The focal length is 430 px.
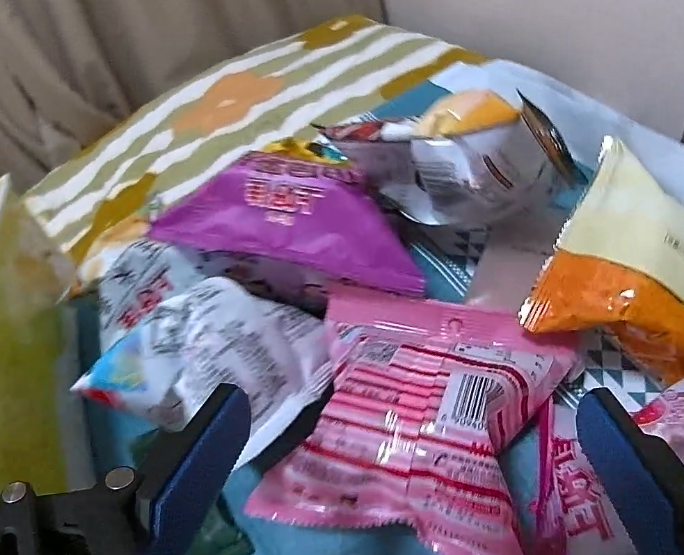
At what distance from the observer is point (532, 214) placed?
0.797 ft

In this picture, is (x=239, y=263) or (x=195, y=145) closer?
(x=239, y=263)

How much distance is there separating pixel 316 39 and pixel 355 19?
0.538 ft

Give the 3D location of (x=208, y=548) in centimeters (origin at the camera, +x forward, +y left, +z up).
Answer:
(18.7, 7.7, -14.1)

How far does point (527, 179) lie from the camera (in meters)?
0.19

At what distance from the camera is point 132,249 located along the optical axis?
0.25 meters

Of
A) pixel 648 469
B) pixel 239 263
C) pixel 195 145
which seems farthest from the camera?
pixel 195 145

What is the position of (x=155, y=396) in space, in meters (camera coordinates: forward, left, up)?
(0.195, 0.095, -0.058)

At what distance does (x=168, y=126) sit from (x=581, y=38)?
39.27 inches

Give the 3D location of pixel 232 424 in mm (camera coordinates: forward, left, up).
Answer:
(98, 28, -35)

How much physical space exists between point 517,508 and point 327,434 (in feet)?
0.31

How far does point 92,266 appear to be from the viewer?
0.825ft

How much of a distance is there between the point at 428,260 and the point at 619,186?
0.426ft

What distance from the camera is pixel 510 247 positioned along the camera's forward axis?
24.0 cm

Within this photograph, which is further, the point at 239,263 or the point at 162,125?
the point at 162,125

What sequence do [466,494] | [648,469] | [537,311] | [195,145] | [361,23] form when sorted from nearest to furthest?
1. [648,469]
2. [466,494]
3. [537,311]
4. [195,145]
5. [361,23]

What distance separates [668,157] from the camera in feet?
0.67

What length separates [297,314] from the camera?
22.7 centimetres

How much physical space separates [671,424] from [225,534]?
0.22 metres

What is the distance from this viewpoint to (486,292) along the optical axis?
0.23m

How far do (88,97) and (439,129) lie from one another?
1.27m

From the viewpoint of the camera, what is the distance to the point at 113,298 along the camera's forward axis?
244 mm

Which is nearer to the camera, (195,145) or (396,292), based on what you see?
(396,292)
